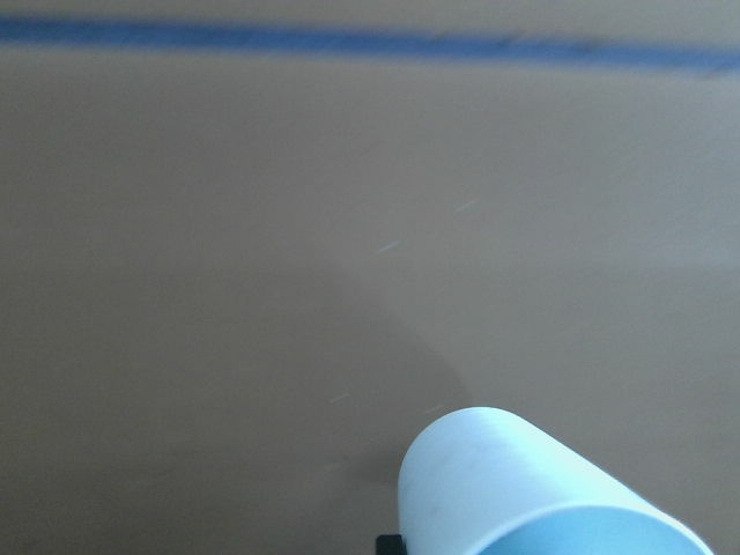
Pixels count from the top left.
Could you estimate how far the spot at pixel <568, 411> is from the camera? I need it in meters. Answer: 0.258 meters
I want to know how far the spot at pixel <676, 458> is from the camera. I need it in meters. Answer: 0.271 meters
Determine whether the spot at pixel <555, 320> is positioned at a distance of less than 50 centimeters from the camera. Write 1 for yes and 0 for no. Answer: 1
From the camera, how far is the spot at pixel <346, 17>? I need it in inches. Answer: 8.9 inches
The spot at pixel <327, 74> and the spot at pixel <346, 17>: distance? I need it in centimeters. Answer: 2.5 centimeters
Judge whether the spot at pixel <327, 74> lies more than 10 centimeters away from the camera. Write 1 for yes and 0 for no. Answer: 1
